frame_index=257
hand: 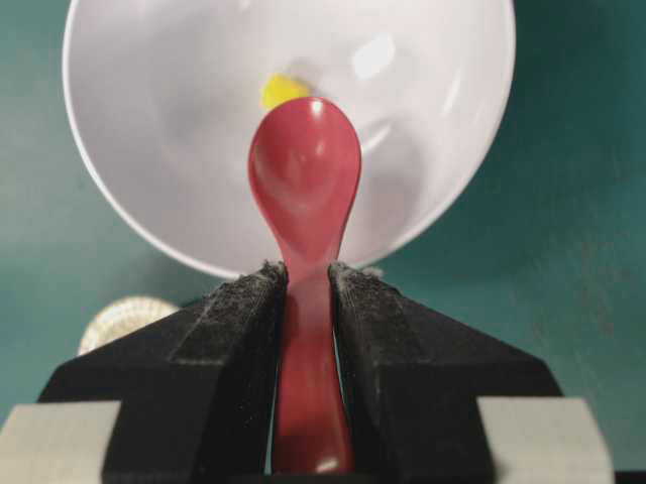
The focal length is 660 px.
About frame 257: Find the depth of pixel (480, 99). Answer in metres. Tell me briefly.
Depth: 0.200 meters.
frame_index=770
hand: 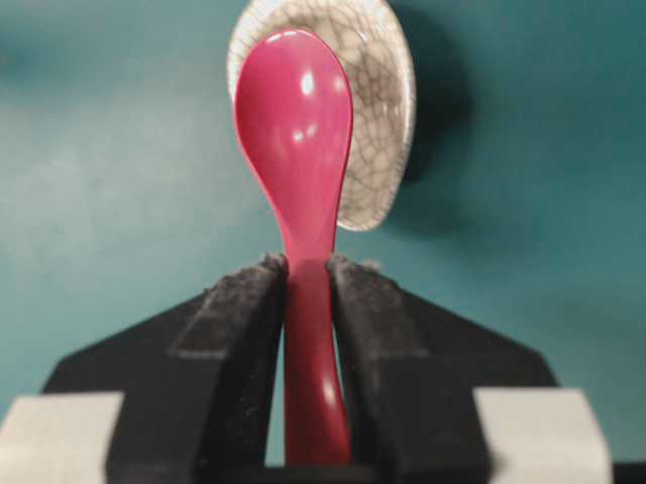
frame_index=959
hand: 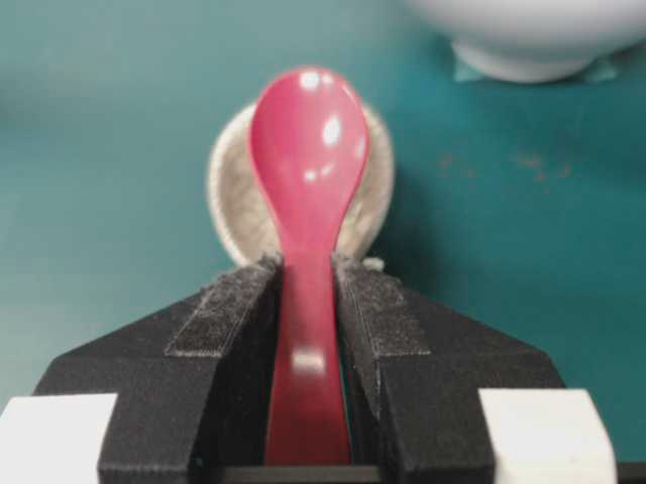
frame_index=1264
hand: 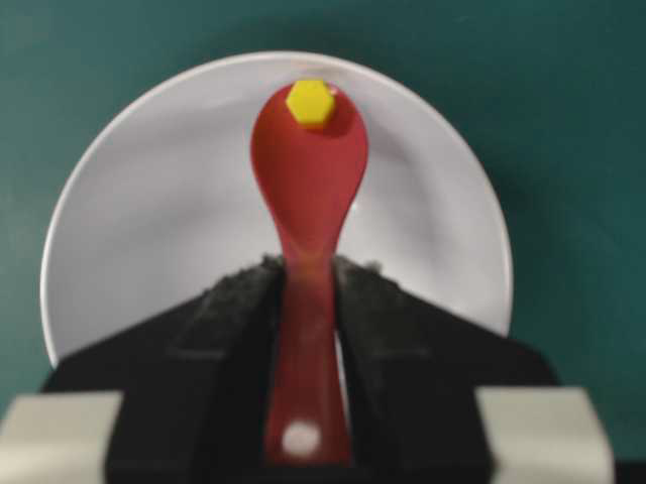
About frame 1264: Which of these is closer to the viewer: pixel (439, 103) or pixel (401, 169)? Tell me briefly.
Pretty sure it's pixel (401, 169).
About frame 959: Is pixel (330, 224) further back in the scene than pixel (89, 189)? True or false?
false
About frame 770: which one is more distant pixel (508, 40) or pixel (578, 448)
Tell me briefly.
The more distant is pixel (508, 40).
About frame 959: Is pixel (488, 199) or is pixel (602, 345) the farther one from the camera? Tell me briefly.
Probably pixel (488, 199).
